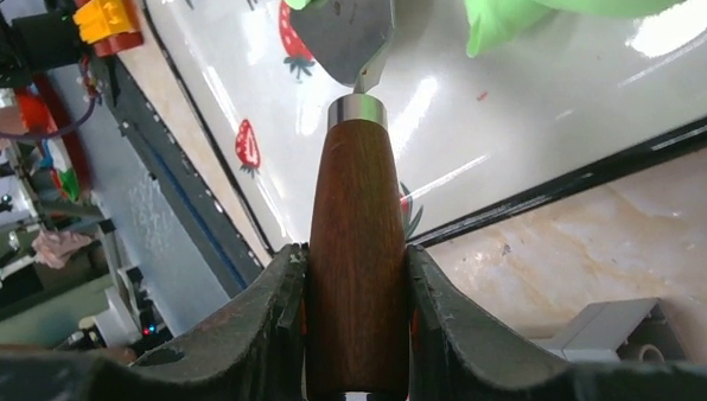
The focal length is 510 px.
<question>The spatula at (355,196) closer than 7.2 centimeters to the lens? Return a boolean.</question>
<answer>false</answer>
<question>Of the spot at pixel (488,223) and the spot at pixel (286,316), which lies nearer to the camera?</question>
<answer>the spot at pixel (286,316)</answer>
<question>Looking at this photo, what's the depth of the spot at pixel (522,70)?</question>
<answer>16.9 centimeters</answer>
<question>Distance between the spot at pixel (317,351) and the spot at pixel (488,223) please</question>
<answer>12.0 centimeters</answer>
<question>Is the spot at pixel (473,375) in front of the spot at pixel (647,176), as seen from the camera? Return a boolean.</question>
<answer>true</answer>
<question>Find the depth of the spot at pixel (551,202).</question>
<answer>18.3 centimeters</answer>
